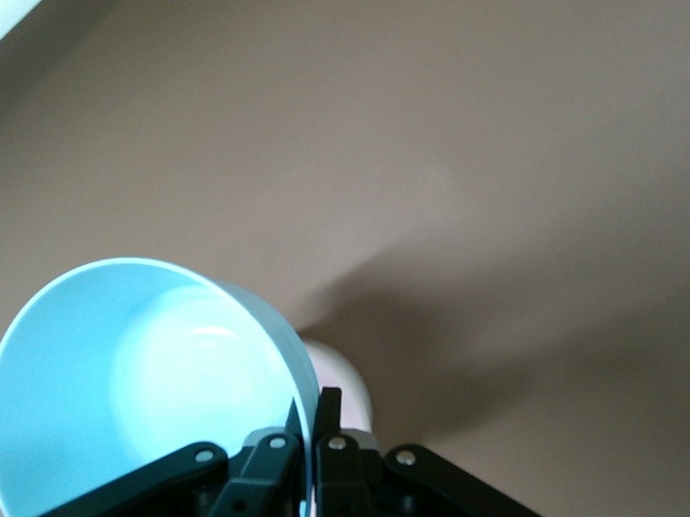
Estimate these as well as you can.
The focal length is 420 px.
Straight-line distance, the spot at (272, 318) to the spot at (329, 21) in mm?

226

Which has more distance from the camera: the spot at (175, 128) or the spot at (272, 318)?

spot at (175, 128)

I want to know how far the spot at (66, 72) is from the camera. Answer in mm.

352

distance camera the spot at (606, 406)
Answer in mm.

236

